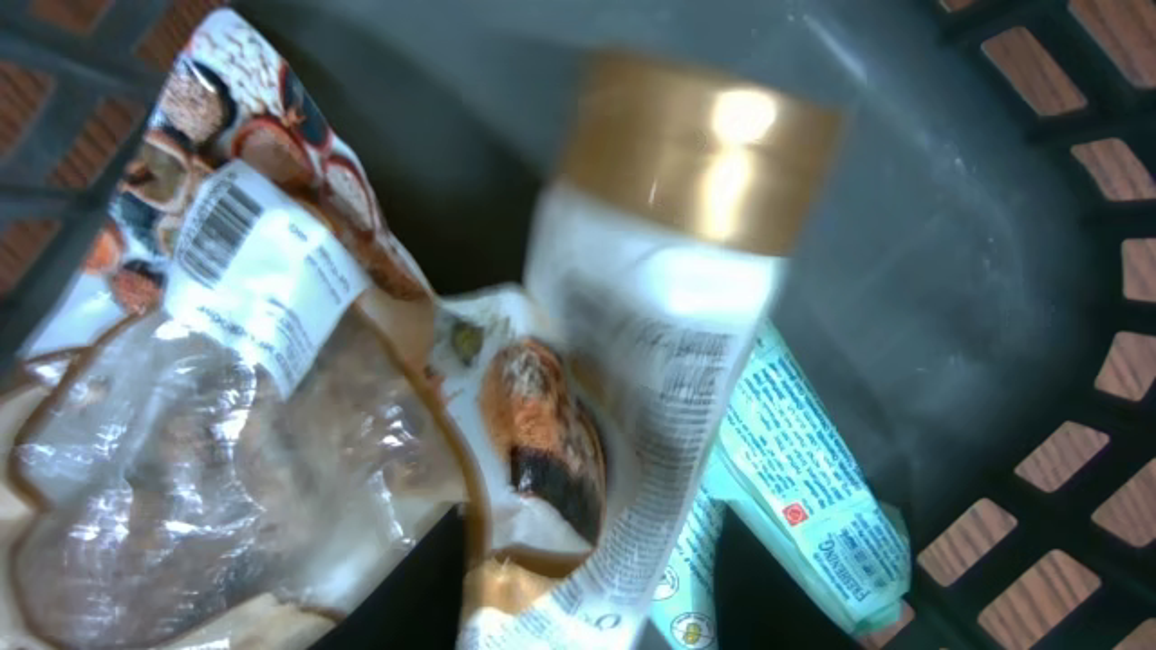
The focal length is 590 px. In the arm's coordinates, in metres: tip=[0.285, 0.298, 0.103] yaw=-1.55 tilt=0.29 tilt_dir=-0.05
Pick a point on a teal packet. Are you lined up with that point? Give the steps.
Teal packet: pixel (784, 475)
Spot straight below the gripper: (574, 534)
Error right in the picture ≈ 0.056 m
Error up in the picture ≈ -0.014 m (measured parallel to the ground, though from here the point appears above the landing spot)
Picture right, in the arm's axes = (cos(yaw), sin(yaw)) = (cos(-1.55), sin(-1.55)) = (0.021, -1.000)
Picture up, in the arm's axes = (-sin(yaw), cos(yaw)) = (1.000, 0.021)
Move = error right * picture right + error up * picture up = 0.056 * (0.021, -1.000) + (-0.014) * (1.000, 0.021) = (-0.013, -0.056) m
Target = tip + move = (0.285, 0.298) + (-0.013, -0.056) = (0.272, 0.242) m
Distance to move = sqrt((-0.013)^2 + (-0.056)^2) = 0.057 m
Lined up (within 0.02 m)? 0.057 >= 0.02, so no
